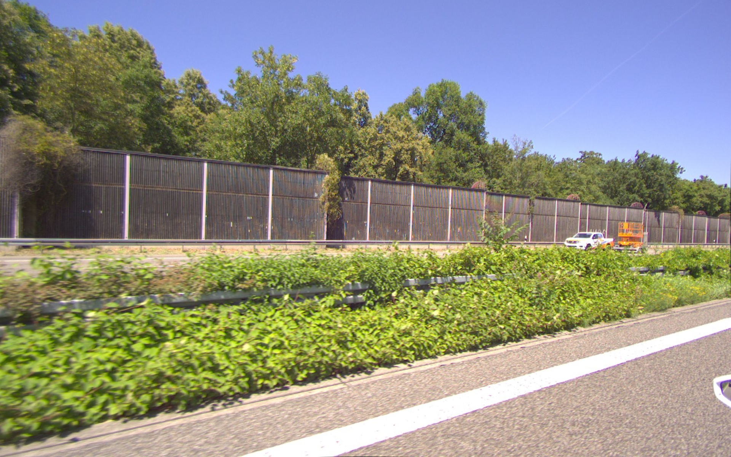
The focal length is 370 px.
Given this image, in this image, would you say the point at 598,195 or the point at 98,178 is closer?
the point at 98,178

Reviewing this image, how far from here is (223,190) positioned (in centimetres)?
2353

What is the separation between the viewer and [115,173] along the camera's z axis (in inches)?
830

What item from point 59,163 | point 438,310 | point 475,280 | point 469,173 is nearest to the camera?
point 438,310

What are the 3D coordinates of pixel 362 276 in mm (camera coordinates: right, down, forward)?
(-91, 638, 5525)

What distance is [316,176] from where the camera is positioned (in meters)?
26.3

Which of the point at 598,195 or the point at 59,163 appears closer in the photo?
the point at 59,163

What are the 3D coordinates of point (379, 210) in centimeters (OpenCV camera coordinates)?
(94, -161, 3050)

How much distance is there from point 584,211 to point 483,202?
18.4 meters

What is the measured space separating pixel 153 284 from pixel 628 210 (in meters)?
60.6

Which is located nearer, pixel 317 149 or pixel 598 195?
pixel 317 149

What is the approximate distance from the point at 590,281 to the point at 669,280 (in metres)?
3.62

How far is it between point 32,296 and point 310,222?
22.6m

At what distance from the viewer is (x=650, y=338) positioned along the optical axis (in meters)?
5.36

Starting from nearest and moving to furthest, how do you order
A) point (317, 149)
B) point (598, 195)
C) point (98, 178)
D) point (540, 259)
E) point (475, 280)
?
point (475, 280)
point (540, 259)
point (98, 178)
point (317, 149)
point (598, 195)

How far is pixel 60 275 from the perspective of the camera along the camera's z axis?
380 cm

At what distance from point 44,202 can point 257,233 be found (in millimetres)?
10926

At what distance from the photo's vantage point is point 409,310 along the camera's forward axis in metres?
5.37

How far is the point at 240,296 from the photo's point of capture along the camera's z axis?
465 cm

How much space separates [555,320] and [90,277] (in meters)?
6.24

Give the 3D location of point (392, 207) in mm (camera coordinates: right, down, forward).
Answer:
(1997, -1893, 30922)

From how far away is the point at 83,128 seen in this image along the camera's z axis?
26508 mm

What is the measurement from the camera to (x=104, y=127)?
74.1ft
